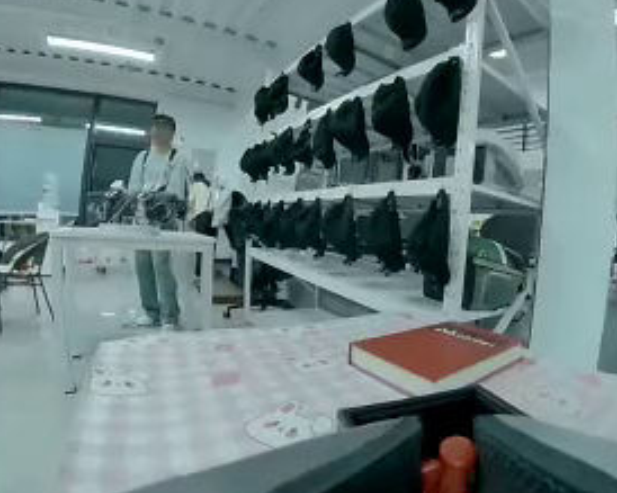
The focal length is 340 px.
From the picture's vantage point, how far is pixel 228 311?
10.531 ft

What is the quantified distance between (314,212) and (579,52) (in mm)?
1323

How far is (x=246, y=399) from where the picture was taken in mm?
416

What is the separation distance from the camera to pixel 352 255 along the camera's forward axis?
135.7 centimetres

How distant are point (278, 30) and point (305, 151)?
8.680ft

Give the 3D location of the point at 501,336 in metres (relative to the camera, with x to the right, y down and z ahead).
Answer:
(0.334, 0.167, 0.529)

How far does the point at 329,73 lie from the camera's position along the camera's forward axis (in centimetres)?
176.4

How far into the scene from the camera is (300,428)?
34.7cm

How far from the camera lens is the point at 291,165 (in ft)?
6.43

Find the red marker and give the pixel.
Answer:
[446,478]

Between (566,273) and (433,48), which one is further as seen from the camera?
(433,48)

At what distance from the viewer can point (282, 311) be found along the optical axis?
285.1cm

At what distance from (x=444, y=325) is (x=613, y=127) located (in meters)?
1.06

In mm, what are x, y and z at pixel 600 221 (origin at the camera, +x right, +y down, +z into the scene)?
(1020, -100, 912)

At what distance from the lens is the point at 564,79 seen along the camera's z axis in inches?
38.54

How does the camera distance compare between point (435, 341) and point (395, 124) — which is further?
point (395, 124)

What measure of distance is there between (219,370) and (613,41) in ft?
5.34

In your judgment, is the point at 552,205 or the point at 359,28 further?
the point at 359,28
